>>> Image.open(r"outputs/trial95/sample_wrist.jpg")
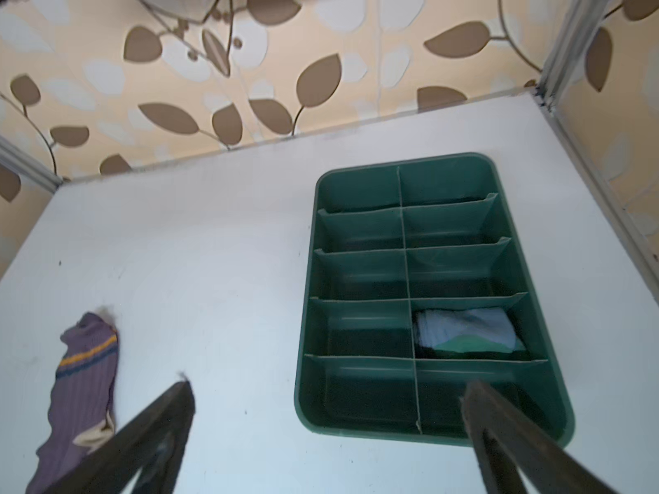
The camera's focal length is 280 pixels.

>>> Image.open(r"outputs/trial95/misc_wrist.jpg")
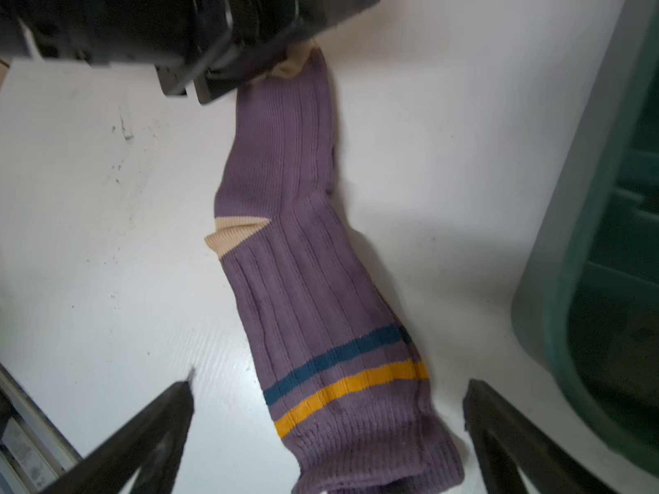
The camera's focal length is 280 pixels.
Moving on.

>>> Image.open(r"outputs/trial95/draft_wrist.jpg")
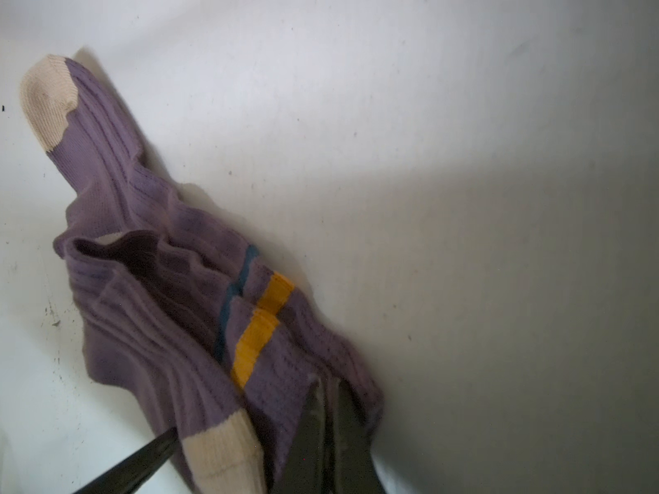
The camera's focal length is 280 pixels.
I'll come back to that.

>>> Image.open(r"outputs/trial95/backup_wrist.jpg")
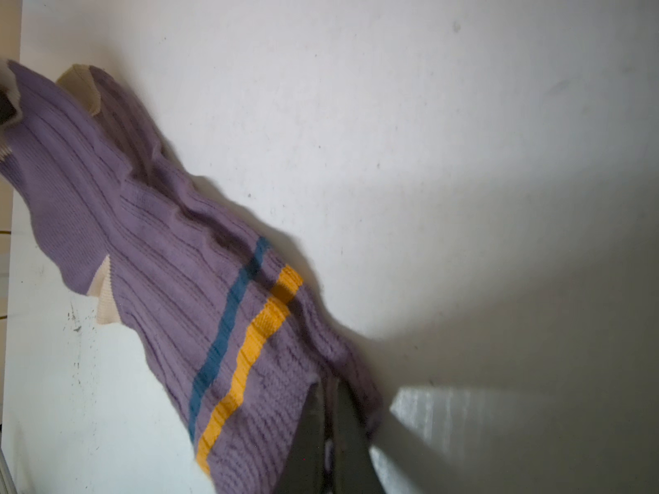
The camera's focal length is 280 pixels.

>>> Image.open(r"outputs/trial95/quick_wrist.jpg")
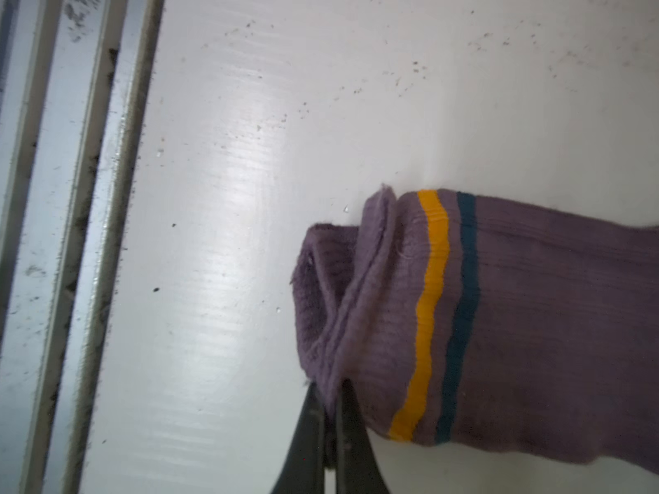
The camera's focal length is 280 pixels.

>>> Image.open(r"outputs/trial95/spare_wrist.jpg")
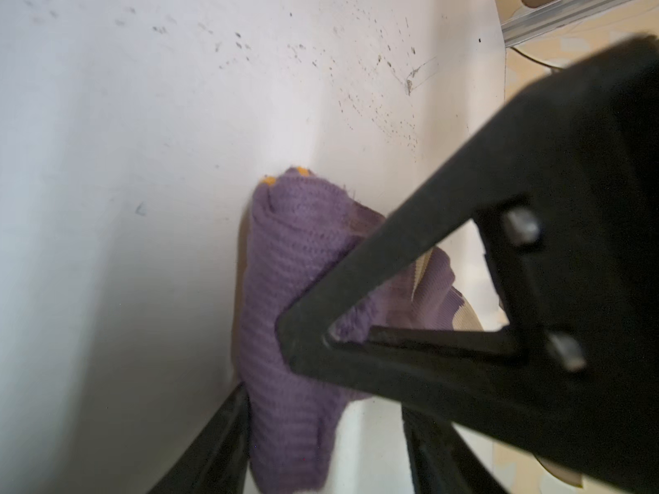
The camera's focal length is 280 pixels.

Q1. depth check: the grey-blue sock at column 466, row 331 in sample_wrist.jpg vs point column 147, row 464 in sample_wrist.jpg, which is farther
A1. The grey-blue sock at column 466, row 331 in sample_wrist.jpg

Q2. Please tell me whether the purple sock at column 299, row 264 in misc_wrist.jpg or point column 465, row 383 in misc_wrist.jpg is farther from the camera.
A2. The purple sock at column 299, row 264 in misc_wrist.jpg

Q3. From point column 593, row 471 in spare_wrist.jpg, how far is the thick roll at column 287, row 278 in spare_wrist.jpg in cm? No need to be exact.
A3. 7 cm

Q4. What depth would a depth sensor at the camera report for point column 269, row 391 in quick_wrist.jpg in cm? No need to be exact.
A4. 13 cm

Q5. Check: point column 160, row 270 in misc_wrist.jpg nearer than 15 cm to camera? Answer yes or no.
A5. No

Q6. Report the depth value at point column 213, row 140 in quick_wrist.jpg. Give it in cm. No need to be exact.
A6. 13 cm

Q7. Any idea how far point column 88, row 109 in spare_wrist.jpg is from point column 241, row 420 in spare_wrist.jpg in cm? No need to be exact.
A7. 9 cm

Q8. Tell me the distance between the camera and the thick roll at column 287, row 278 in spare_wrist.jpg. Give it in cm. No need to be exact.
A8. 8 cm

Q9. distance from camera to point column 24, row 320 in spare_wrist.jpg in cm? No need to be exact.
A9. 6 cm

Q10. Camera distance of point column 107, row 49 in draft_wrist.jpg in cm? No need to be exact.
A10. 18 cm

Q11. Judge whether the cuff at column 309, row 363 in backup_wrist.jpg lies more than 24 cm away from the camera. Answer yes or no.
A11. No

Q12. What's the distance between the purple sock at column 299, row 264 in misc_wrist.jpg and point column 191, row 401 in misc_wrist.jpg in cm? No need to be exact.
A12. 10 cm

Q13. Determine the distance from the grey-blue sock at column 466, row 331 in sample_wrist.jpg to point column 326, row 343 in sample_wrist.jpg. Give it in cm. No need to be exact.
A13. 17 cm

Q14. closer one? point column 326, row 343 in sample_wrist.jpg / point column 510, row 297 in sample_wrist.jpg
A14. Point column 510, row 297 in sample_wrist.jpg

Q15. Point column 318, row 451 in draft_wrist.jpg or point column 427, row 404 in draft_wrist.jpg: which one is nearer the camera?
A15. Point column 318, row 451 in draft_wrist.jpg

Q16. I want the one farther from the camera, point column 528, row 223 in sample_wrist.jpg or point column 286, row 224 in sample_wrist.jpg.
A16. Point column 286, row 224 in sample_wrist.jpg

